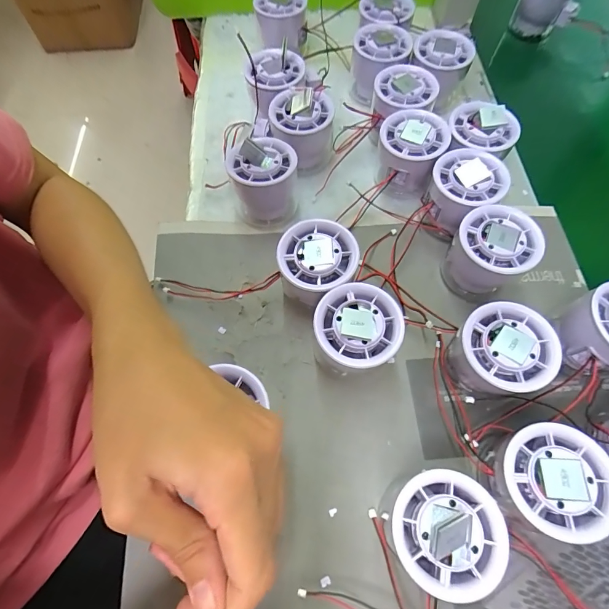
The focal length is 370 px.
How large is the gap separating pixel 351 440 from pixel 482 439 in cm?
9.1

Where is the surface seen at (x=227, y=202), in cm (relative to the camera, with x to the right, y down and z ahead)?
(-7.3, -9.6, 34.6)

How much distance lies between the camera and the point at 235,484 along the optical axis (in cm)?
13.5

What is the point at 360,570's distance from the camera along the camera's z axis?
227 millimetres

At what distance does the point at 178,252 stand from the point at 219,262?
1.42 inches

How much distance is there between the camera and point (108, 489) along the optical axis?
0.457 feet

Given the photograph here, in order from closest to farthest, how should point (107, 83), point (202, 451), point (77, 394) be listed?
point (202, 451) → point (77, 394) → point (107, 83)

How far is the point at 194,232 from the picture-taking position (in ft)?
1.063

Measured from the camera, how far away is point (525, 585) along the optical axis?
221mm

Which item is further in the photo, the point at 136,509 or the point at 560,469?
the point at 560,469

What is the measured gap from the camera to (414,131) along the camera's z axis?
0.310 m

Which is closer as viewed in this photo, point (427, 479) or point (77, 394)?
point (427, 479)

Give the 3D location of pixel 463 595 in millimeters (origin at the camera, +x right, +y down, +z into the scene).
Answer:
(77, 141, 178)

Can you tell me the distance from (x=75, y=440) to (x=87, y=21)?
80.31 inches

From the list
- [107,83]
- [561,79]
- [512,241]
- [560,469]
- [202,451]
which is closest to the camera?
[202,451]

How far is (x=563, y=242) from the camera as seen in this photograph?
0.324 meters

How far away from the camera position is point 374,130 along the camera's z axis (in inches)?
14.45

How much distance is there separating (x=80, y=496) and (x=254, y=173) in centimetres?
34.4

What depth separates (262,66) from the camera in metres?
0.354

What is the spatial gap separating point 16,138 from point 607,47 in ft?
2.093

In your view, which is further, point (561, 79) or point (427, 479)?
point (561, 79)

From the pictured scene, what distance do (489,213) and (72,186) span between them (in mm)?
335

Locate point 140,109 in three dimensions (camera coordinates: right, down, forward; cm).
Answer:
(-88.9, -105.9, 199.8)
